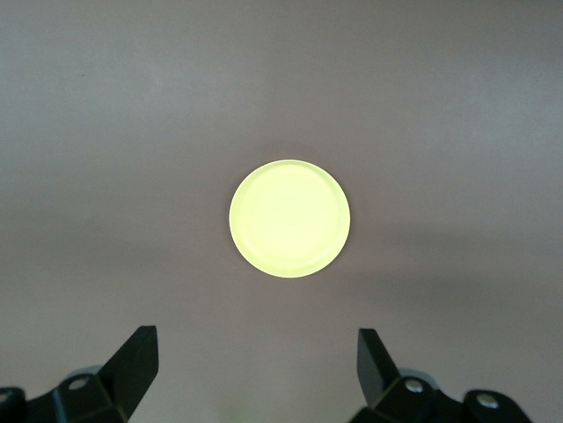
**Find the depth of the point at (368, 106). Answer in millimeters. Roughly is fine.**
508 millimeters.

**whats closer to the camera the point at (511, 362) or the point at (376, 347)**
The point at (376, 347).

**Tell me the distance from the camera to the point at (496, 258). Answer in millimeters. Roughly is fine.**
540 millimeters.

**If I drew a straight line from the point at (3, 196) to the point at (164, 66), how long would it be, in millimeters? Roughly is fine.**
350 millimeters.

